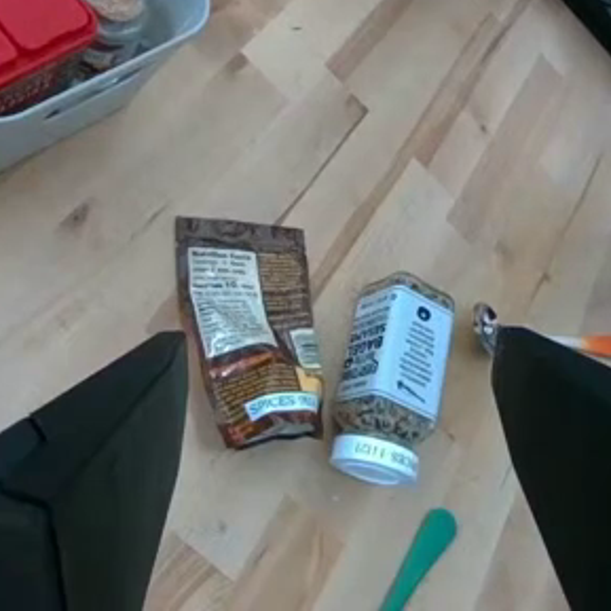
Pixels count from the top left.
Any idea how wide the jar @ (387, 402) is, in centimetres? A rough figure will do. 5
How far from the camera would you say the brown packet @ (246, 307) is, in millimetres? 362
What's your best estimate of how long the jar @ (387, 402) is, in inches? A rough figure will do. 4
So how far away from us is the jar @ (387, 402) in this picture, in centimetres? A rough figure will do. 35
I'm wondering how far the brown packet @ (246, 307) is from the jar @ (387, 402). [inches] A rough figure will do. 3
